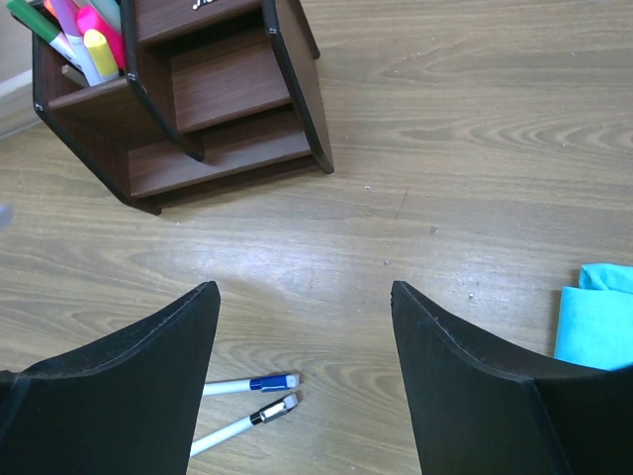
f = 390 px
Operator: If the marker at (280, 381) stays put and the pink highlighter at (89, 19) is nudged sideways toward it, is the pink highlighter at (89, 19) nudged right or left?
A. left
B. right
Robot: B.
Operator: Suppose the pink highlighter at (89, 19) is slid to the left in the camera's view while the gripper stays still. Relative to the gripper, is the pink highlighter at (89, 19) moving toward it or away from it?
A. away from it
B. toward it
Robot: A.
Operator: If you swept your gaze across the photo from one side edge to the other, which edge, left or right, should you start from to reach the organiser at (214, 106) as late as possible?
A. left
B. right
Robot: B.
